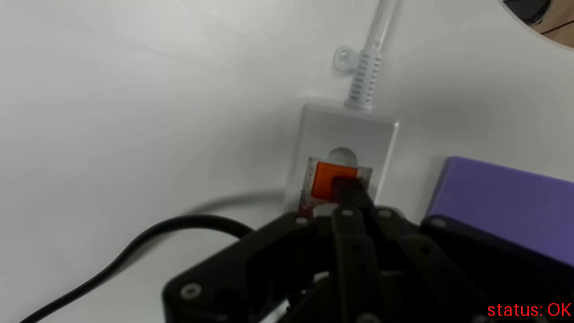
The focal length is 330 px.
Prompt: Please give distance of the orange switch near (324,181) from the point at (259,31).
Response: approx. 0.093 m

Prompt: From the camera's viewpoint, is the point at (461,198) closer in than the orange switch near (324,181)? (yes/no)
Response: no

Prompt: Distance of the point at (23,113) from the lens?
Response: approx. 0.206 m

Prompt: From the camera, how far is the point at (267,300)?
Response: approx. 0.106 m

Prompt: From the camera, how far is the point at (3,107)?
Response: approx. 0.205 m

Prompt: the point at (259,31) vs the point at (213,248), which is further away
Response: the point at (213,248)

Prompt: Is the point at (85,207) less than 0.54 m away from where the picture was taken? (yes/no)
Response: yes

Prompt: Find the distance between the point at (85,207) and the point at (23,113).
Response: approx. 0.070 m

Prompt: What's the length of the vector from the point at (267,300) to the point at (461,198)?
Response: approx. 0.161 m

